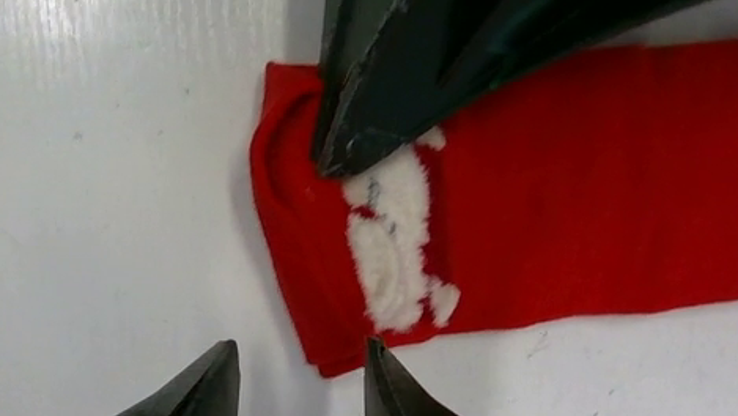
Relative to my fingertips, how far to the side is the red sock?
(A) 9.7 centimetres to the right
(B) 9.7 centimetres to the left
-> (A) 9.7 centimetres to the right
Forward gap along the approach axis between gripper tips and the red sock?
(A) 6.0 centimetres
(B) 12.8 centimetres
(C) 2.8 centimetres
-> (A) 6.0 centimetres
